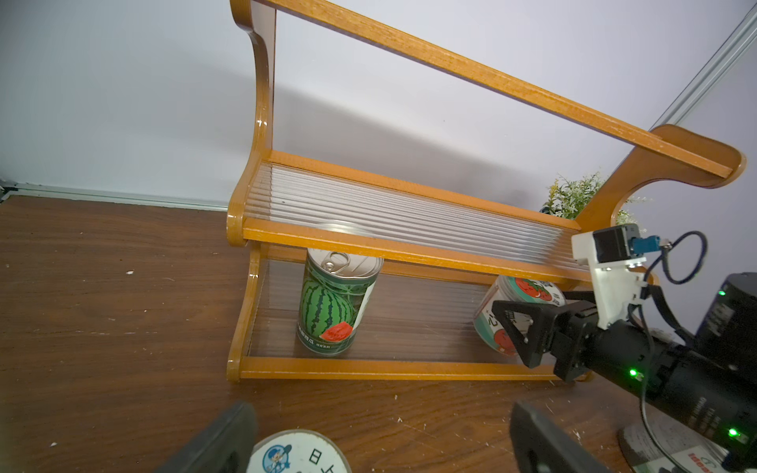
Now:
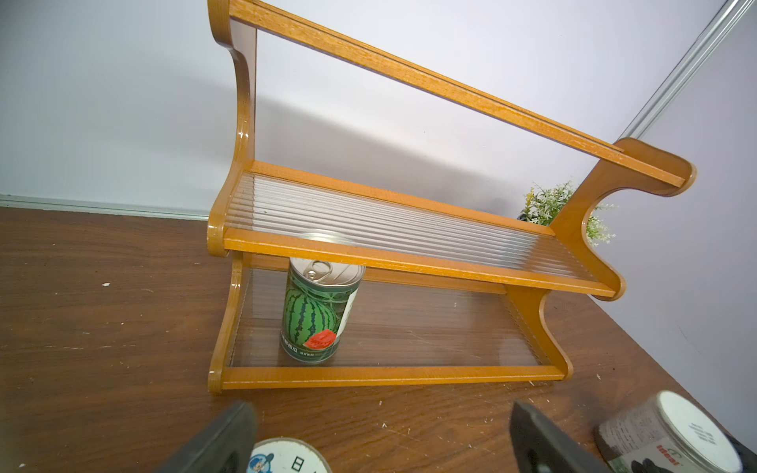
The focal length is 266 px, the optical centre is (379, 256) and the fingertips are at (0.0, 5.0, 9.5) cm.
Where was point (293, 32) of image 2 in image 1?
[314, 12]
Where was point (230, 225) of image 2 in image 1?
[248, 215]
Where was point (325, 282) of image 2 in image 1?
[343, 274]
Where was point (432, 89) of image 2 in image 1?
[459, 71]
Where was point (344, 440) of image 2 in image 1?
[360, 433]
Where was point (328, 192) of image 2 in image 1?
[345, 182]
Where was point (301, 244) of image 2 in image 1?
[319, 235]
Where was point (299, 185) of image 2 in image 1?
[315, 175]
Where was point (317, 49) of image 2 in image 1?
[340, 30]
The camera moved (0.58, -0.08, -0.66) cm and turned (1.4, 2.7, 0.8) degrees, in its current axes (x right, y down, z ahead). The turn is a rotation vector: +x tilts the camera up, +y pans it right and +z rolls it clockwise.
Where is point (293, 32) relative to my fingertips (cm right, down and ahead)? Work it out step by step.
Match in image 1: (314, 12)
Lens distortion: small, but non-square pixels can throw off triangulation
Estimated depth ≈ 16.1 cm
Right of the camera ≈ -5.2 cm
Down from the camera ≈ -12.7 cm
Offset = (right, down, depth) − fingertips = (-5.2, -12.7, 16.1) − (0.0, 5.0, 9.5) = (-5.2, -17.7, 6.6) cm
Between the fingers? no
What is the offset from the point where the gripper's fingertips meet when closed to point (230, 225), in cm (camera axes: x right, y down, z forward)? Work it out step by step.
Match in image 1: (248, 215)
Lens distortion: small
With the camera's turn undone = (248, 215) rotated by (-1.4, -2.7, -0.8) degrees = (232, 223)
Parallax in x = 232 − 230 = 2 px, too small to triangulate
Estimated depth ≈ 21.0 cm
Right of the camera ≈ -11.8 cm
Down from the camera ≈ -2.3 cm
Offset = (right, down, depth) − fingertips = (-11.8, -2.3, 21.0) − (0.0, 5.0, 9.5) = (-11.8, -7.3, 11.5) cm
Between the fingers? no
